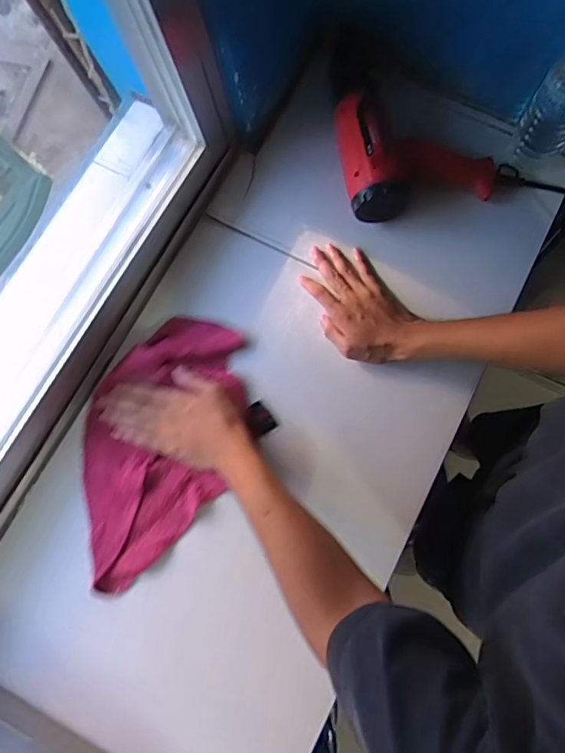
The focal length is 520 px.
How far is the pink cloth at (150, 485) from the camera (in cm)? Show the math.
Edges: (239, 332), (95, 591)
Physical size: about 34.9 cm
Apparent size = sqrt((239 - 95)^2 + (591 - 332)^2) = 296 px
Depth = focal length * physical size / apparent size = 520 * 34.9 / 296 = 61.3 cm
